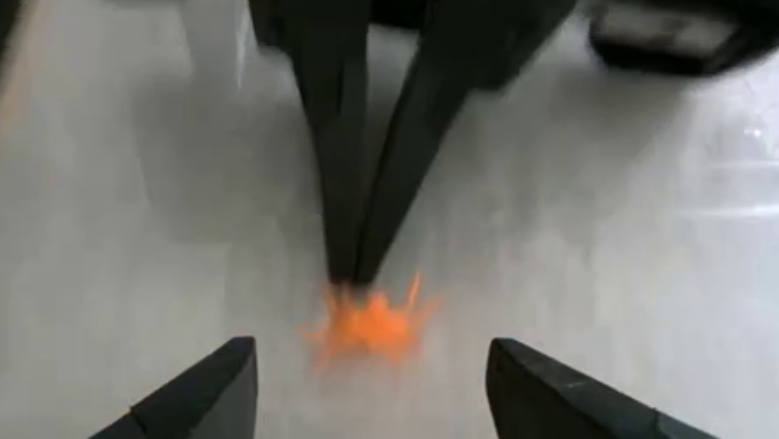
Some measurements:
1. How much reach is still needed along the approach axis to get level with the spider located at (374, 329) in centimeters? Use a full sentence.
Along the gripper's pointing direction, the spider located at (374, 329) lies ahead of the fingertips by 3.2 cm.
